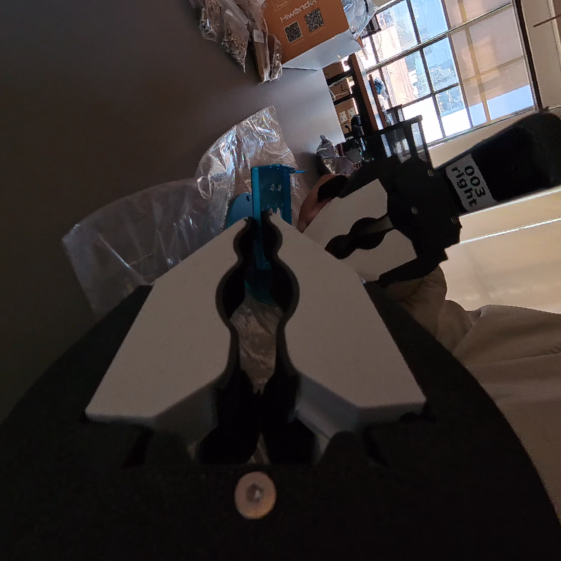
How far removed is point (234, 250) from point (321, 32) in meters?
0.357

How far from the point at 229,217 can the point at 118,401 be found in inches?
6.41

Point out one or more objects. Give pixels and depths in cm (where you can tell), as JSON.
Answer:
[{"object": "clear plastic bag", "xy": [161, 231]}, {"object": "blue U-shaped bracket", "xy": [269, 194], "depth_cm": 14.8}]

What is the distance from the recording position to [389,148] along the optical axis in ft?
7.345

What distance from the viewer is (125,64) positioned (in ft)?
0.505

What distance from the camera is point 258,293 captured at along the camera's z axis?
0.159m

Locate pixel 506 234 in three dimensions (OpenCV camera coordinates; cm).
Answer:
(261.1, -58.4, 418.8)

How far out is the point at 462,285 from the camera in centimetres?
353.7

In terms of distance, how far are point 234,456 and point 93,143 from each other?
14.3cm

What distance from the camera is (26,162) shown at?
10.4 centimetres

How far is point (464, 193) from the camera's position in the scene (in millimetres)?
266

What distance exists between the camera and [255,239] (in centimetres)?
14.0

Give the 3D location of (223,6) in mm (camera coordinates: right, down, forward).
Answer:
(-46, -221, 260)

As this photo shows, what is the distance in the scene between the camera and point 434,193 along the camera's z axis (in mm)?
269

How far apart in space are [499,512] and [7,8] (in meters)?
0.184
